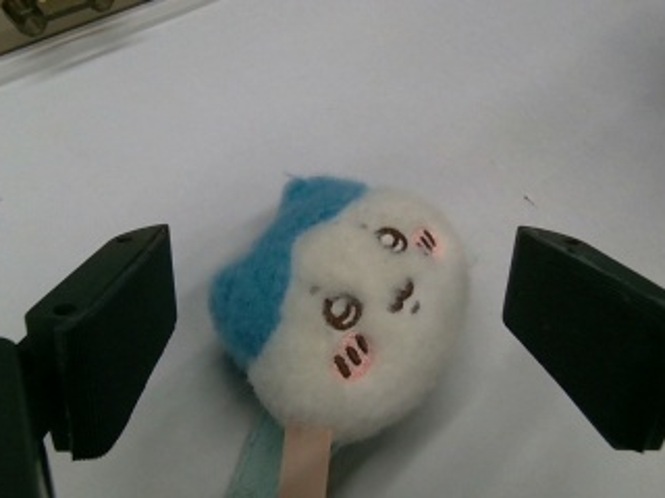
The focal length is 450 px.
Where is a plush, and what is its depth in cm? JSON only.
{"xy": [337, 297], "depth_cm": 9.5}
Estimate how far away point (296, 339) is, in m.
0.093
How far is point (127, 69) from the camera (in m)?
0.165
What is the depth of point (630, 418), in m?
0.073
